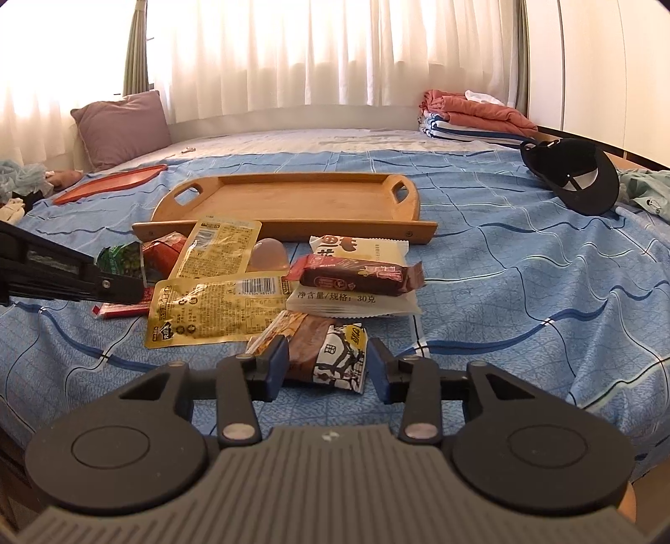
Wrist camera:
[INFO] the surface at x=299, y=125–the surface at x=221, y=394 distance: 1.776 meters
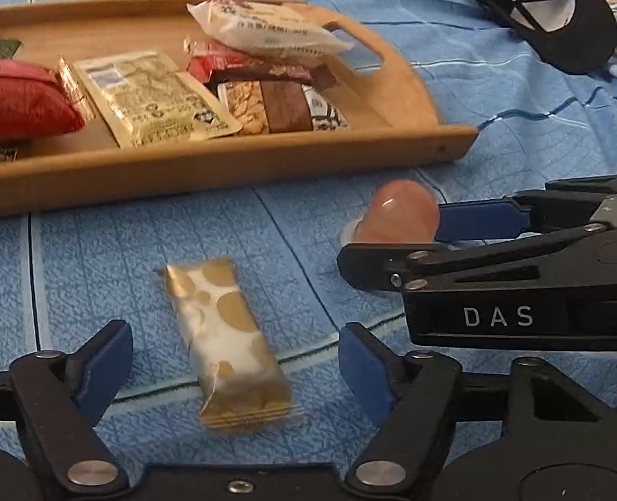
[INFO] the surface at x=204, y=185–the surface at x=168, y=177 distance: 0.020 meters
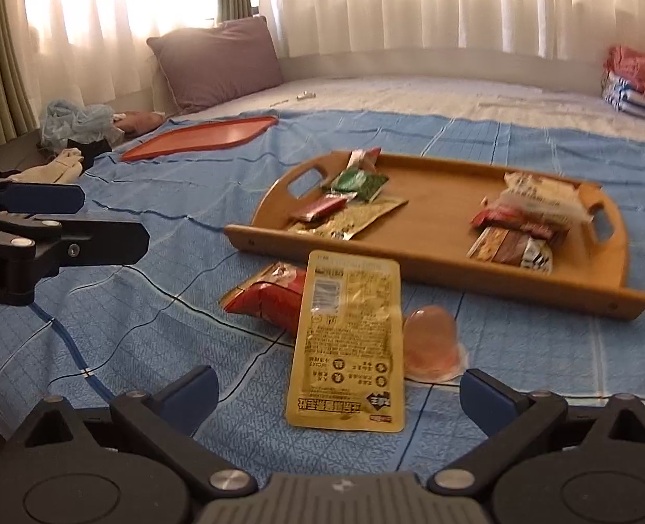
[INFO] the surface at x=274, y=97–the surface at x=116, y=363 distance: 1.300 meters
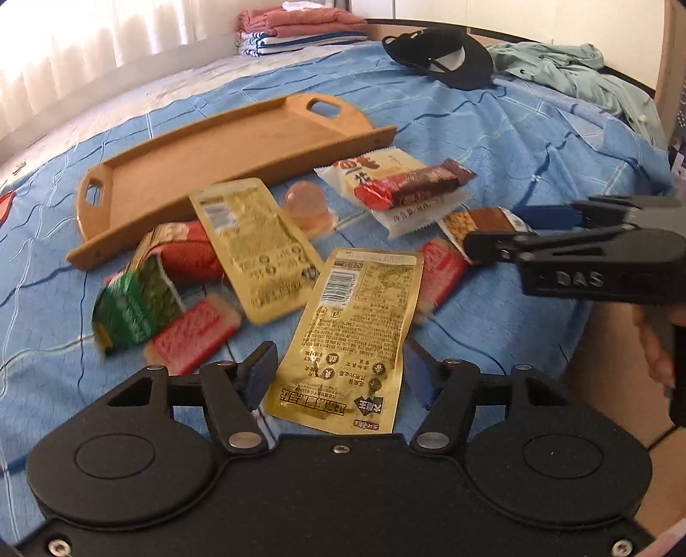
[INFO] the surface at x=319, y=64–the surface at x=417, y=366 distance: 0.938 meters
